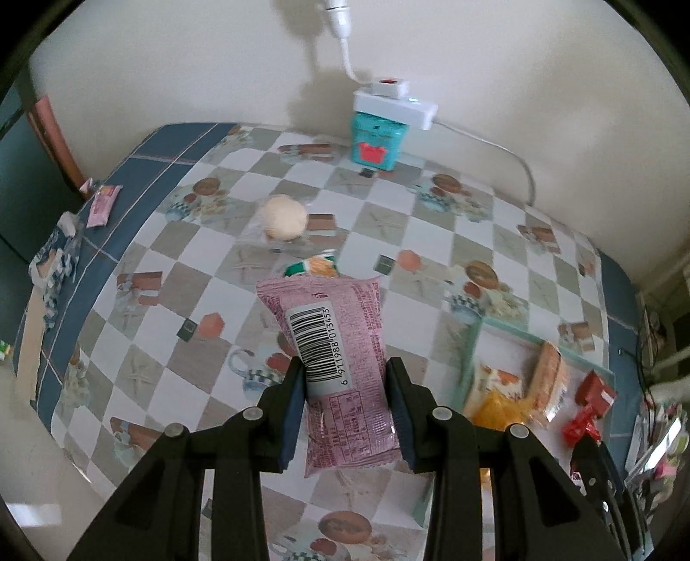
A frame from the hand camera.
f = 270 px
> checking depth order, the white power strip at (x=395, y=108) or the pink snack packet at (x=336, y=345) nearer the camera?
The pink snack packet.
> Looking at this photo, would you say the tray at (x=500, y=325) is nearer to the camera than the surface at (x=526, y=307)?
Yes.
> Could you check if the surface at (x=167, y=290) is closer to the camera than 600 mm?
Yes.
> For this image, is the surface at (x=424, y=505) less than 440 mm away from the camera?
Yes.
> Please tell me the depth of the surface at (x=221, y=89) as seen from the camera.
About 367 mm.
